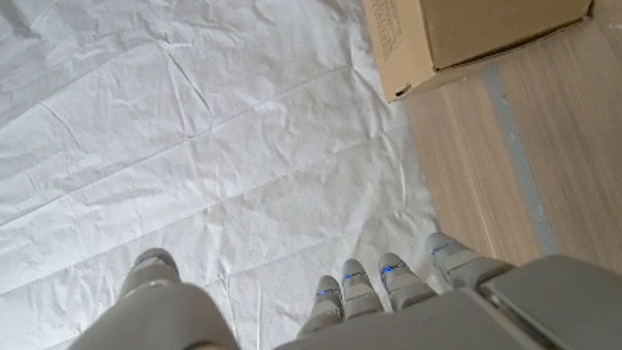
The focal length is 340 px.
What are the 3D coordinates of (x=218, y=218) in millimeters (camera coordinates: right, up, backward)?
(-156, -67, -543)

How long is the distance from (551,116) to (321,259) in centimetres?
34.8

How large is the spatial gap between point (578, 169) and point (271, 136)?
42.3 cm

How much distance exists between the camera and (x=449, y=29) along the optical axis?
0.175 metres

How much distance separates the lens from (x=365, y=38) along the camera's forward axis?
1.904 ft

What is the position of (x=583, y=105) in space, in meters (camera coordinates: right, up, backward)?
(0.133, 0.029, -0.190)

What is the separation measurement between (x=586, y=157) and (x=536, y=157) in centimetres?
4.5

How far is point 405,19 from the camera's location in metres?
0.203

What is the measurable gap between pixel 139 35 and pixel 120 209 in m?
0.306

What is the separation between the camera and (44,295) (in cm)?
55.7

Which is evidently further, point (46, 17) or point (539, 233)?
point (46, 17)

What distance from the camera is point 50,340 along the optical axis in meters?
0.530

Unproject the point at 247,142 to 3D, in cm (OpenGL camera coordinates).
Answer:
(-10.9, 4.8, -56.7)

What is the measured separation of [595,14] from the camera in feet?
0.570

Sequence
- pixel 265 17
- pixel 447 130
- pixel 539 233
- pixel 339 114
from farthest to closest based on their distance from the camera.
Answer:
1. pixel 265 17
2. pixel 339 114
3. pixel 447 130
4. pixel 539 233

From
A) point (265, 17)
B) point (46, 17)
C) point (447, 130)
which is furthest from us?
point (46, 17)

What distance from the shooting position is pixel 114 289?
536mm

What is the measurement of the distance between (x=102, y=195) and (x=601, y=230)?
66.7cm

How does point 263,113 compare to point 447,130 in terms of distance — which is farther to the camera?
point 263,113

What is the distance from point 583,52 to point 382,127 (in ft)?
1.204

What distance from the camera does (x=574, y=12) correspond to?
0.174m

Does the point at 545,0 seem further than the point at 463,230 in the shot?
No

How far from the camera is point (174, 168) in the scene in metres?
0.576
